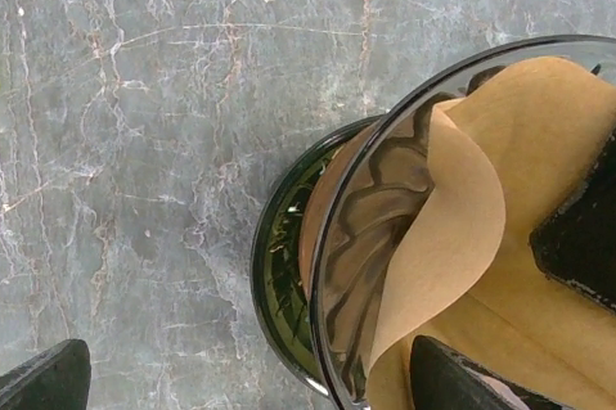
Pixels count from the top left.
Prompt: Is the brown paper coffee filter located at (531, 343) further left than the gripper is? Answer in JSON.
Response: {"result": false}

